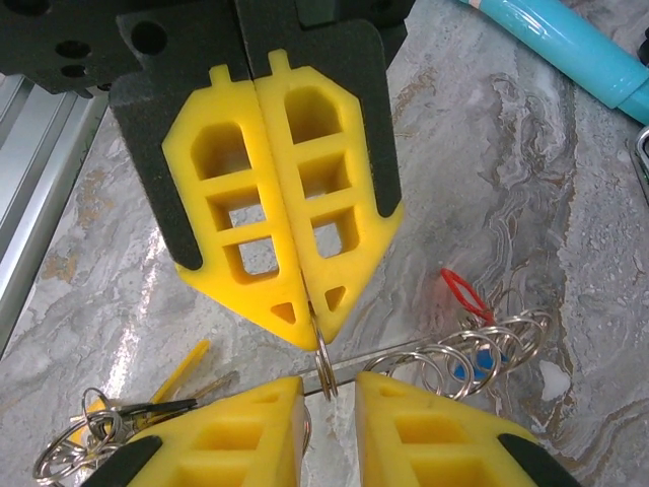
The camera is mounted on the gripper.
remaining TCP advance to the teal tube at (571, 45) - 253 mm
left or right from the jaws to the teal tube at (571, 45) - right
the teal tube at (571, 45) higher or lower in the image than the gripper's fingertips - higher
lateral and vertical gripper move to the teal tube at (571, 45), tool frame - 180 mm right, then 81 mm up
